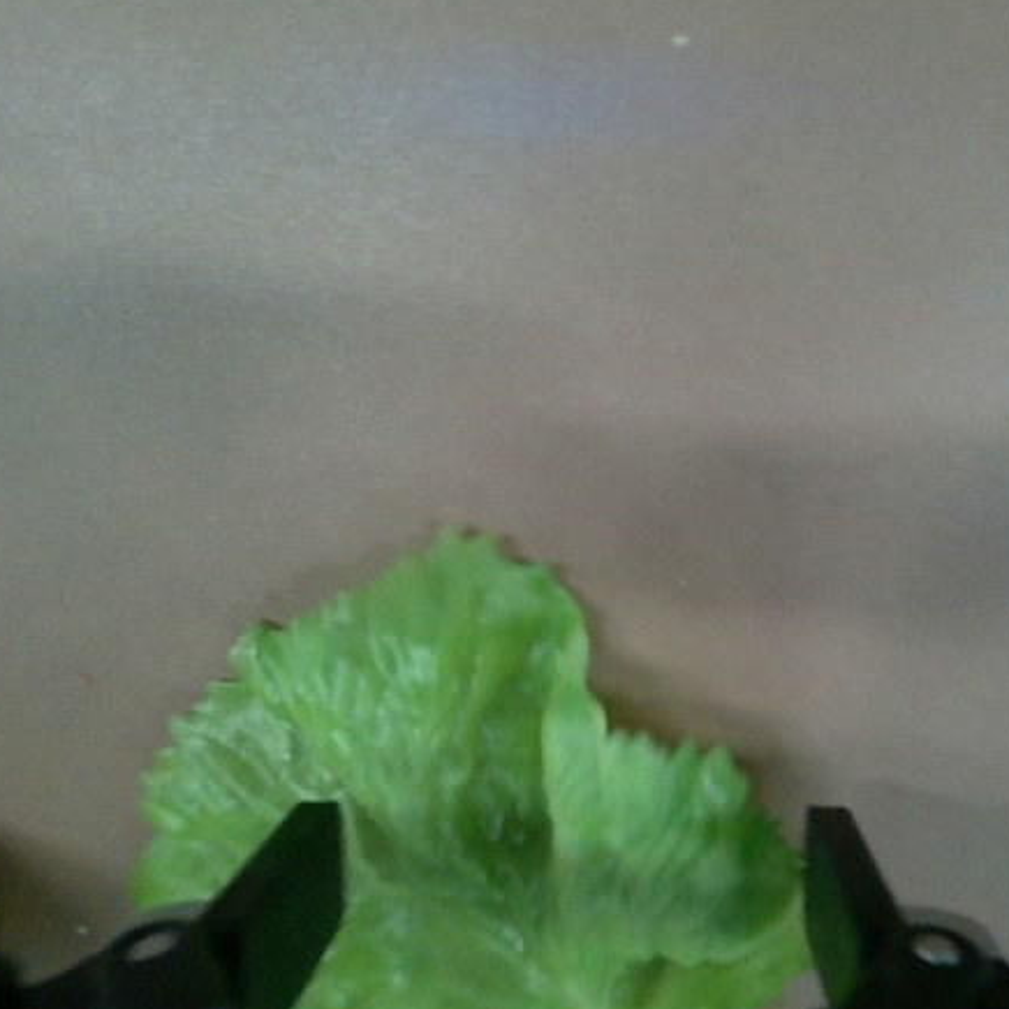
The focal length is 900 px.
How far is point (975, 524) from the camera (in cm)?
15.4
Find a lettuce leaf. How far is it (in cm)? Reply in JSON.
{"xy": [575, 889], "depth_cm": 14.5}
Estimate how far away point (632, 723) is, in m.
0.163
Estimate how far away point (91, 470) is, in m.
0.158
